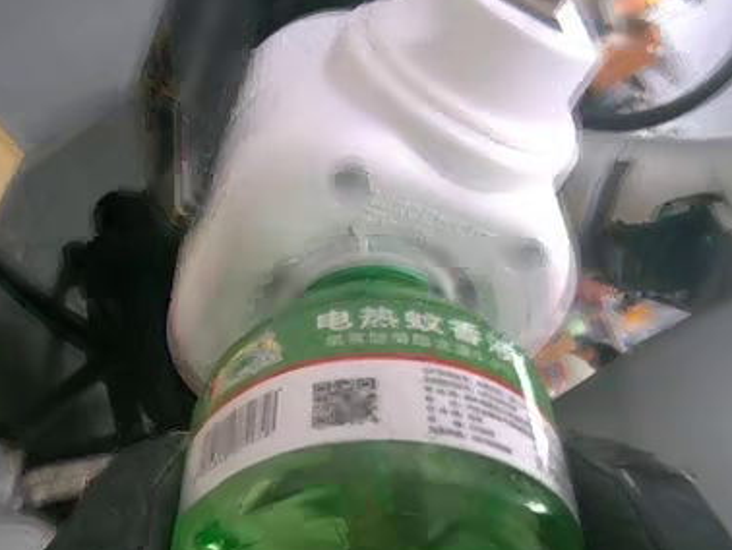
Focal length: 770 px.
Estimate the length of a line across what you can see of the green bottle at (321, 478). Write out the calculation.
Physical size ≈ 3.8 cm
Edge pixels: (184, 478), (568, 478)
Size in the image = 568 − 184 = 384 px
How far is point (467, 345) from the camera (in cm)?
7.7
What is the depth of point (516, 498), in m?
0.07
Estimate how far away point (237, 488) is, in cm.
7.0
